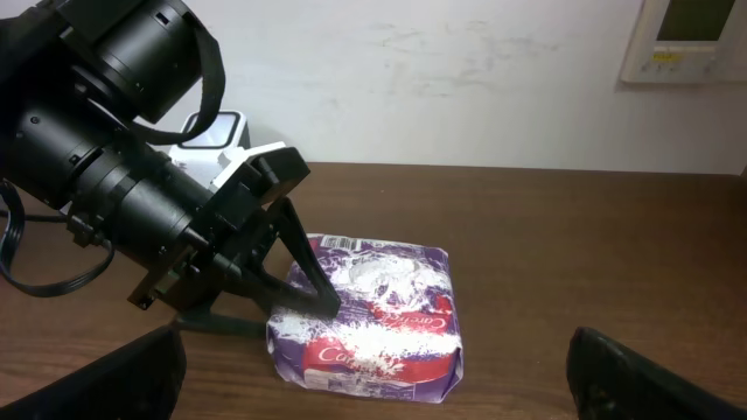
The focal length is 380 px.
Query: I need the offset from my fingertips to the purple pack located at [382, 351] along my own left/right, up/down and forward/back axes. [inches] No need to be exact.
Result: right 0 in, then down 4 in, then forward 4 in
